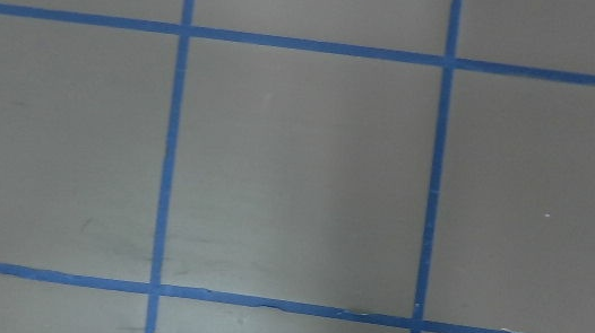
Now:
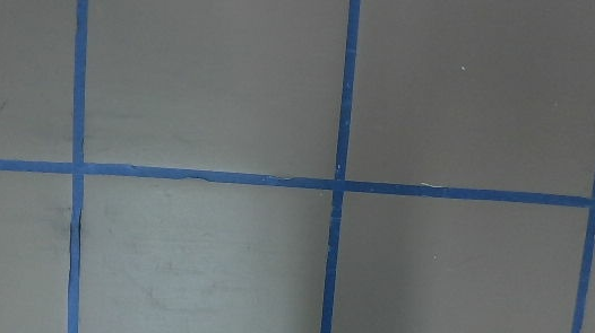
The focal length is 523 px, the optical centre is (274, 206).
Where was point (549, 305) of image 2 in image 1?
out of view
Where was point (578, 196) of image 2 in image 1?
out of view
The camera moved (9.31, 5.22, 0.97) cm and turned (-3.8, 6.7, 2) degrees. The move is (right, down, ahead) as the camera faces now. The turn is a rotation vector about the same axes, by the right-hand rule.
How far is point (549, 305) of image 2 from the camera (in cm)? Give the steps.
Same point in image 1: out of view, so can't triangulate
Depth by eye ≈ 49.9 cm
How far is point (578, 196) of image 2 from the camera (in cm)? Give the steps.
Same point in image 1: out of view, so can't triangulate
Depth by eye ≈ 48.7 cm
